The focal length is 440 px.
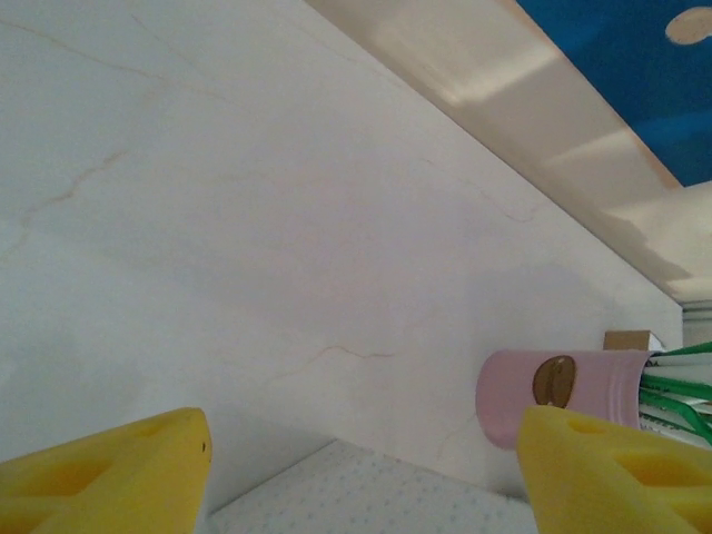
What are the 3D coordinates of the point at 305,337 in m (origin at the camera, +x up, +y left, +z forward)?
(-0.057, 0.041, 0.350)

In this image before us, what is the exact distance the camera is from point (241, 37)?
0.36m

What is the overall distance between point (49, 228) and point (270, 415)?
0.19 m

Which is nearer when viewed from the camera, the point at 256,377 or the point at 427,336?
the point at 256,377

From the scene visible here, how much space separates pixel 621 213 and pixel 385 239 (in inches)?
16.06

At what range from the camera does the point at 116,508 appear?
0.200 feet

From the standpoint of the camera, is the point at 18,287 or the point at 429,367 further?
the point at 429,367

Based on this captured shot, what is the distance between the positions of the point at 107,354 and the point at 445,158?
0.37 metres

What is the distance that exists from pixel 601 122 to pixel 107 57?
47.5cm

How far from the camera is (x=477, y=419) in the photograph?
44.8 centimetres

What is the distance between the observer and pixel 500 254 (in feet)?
1.68

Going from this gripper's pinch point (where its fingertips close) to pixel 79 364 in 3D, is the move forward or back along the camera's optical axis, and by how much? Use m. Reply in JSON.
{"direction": "forward", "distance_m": 0.167}

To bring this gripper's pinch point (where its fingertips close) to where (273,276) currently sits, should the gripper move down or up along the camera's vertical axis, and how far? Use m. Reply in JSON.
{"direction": "up", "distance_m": 0.027}

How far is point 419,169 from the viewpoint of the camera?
456 mm

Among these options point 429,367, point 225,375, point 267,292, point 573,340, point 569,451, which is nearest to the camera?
point 569,451

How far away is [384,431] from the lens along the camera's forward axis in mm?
380

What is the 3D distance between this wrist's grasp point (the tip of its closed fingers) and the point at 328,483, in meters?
0.22

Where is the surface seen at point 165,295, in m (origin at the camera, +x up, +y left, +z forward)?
(-0.020, 0.129, 0.295)

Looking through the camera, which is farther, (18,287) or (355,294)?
(355,294)

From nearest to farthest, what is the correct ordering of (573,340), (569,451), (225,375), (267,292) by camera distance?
(569,451), (225,375), (267,292), (573,340)

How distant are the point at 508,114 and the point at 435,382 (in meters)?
0.31

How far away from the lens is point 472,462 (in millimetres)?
434

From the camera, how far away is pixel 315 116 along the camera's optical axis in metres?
0.39

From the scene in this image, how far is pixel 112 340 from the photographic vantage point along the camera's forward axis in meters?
0.27

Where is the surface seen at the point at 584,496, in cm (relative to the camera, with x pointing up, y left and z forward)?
(-3.6, -3.6, 6.8)

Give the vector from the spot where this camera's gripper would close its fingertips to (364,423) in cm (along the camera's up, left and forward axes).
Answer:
(-9.8, -0.5, 27.6)

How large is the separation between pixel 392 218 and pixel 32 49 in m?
0.29
